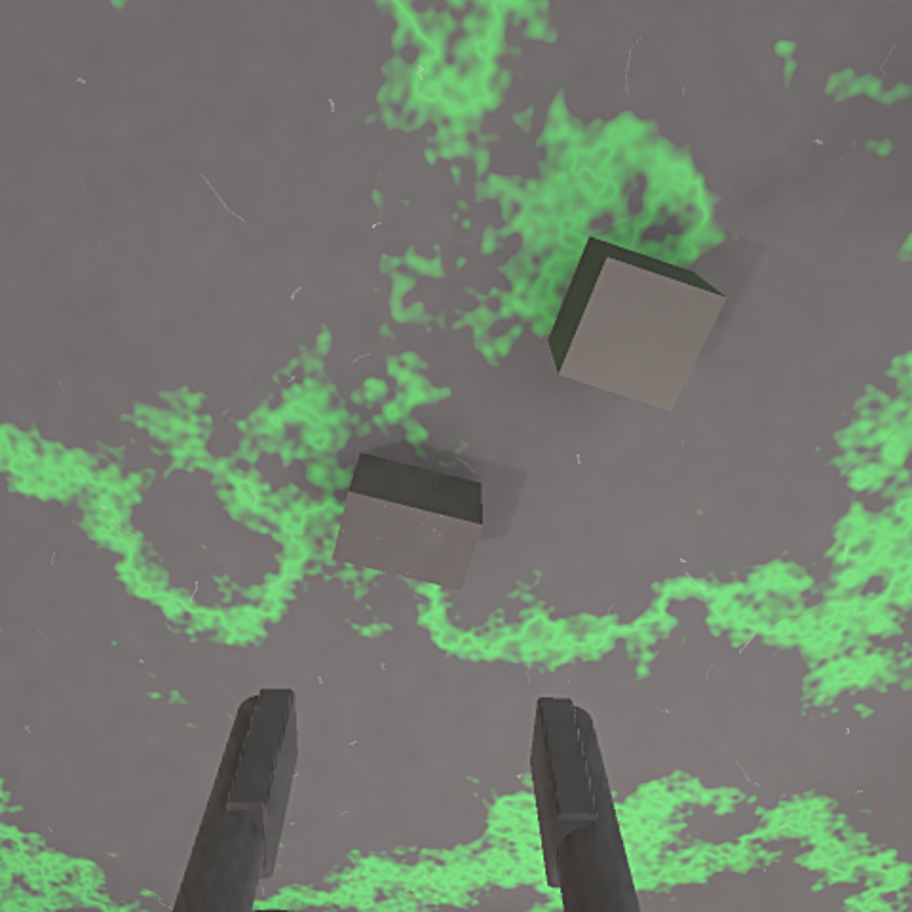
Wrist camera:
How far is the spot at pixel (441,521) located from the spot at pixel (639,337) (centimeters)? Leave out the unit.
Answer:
9.9
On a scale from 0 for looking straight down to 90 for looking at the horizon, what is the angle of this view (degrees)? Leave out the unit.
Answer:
25
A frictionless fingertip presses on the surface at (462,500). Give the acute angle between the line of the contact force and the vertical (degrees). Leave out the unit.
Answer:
90
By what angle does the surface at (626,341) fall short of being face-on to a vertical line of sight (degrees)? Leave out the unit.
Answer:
0
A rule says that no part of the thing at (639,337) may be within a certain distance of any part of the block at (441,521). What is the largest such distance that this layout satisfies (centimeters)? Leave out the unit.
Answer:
6.7
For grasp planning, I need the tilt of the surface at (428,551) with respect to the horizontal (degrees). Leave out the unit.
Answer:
0
